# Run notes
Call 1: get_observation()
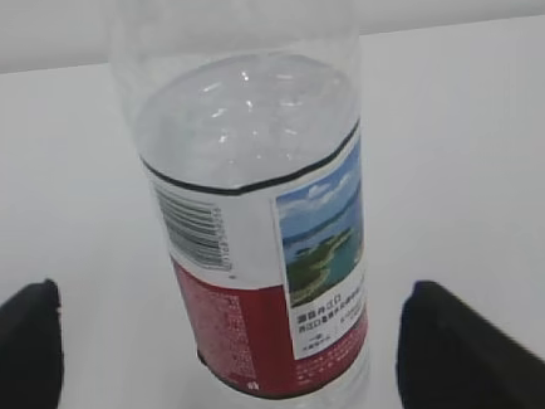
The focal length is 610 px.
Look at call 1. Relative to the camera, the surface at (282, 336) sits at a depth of 0.19m.
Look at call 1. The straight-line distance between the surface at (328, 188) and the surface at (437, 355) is 0.06m.
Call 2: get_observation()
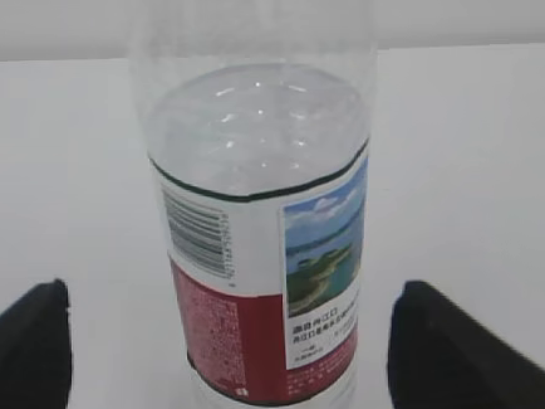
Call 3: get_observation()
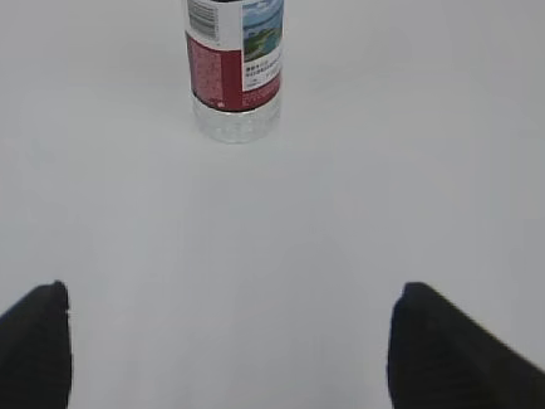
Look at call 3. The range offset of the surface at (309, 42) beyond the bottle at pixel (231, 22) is 0.15m.
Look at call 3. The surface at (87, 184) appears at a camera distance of 0.40m.
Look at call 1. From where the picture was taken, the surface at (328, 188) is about 0.16m away.
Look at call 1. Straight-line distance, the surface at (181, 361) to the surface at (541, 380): 0.20m.
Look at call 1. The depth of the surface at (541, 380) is 0.08m.
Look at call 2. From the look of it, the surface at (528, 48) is 0.44m from the camera.
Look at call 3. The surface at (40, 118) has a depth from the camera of 0.43m.
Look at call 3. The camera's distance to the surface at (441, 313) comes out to 0.10m.
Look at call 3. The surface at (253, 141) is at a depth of 0.43m.
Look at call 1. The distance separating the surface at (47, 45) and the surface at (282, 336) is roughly 0.37m.
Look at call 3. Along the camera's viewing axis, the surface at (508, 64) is 0.48m out.
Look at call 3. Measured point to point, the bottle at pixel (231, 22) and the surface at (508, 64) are 0.25m apart.
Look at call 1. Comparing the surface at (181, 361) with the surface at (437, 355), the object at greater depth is the surface at (181, 361).
